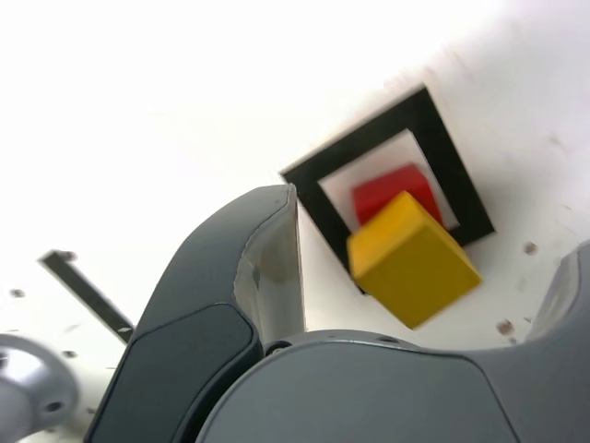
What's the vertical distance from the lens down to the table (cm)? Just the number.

22

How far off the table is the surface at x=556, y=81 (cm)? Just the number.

0

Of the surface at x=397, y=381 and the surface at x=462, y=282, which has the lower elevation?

surface at x=462, y=282

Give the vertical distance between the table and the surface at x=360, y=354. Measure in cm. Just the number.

17

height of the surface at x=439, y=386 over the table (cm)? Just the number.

18

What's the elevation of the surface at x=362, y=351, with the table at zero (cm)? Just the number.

17

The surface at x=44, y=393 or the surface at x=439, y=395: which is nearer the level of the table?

surface at x=44, y=393

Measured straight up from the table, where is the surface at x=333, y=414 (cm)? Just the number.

18

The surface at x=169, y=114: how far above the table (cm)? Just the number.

0

